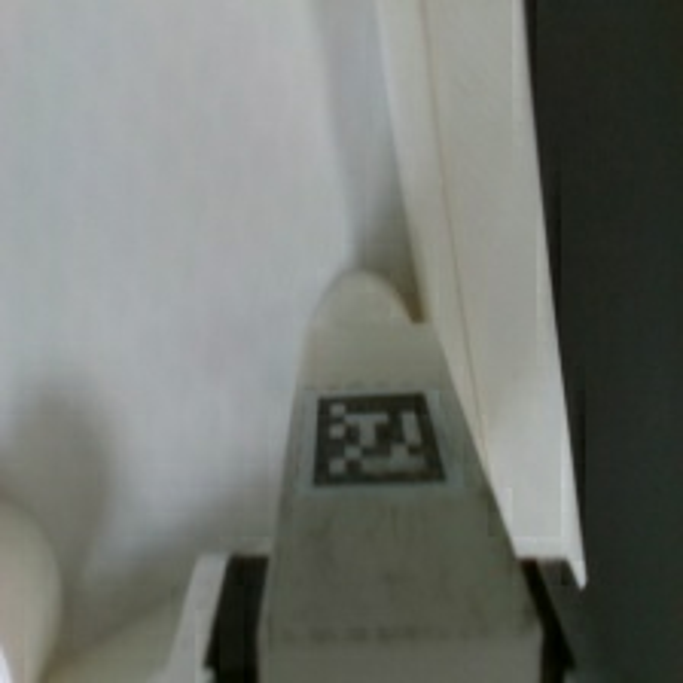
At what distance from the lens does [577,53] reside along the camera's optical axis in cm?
13.1

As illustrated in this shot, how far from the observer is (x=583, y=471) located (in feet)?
0.50

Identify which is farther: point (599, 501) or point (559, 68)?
point (599, 501)

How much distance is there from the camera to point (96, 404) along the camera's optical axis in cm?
13.8

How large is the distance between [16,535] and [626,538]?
185 millimetres

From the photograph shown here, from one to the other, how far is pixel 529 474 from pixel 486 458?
11 mm

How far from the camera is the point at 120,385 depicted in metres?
0.14

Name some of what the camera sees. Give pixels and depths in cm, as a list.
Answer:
- leg (492, 266): 11.1 cm

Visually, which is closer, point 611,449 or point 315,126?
point 315,126

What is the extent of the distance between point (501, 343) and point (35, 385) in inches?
4.99

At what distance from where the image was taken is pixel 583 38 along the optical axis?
0.429 ft

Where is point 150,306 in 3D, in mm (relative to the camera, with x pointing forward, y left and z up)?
(135, 55, 5)

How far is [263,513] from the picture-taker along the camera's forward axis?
0.15 metres

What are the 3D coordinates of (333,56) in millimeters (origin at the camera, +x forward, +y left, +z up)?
(127, 3, 41)

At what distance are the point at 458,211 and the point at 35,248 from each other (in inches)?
4.40

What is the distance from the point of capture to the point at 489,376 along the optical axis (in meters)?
0.12

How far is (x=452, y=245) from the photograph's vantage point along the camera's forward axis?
110 millimetres
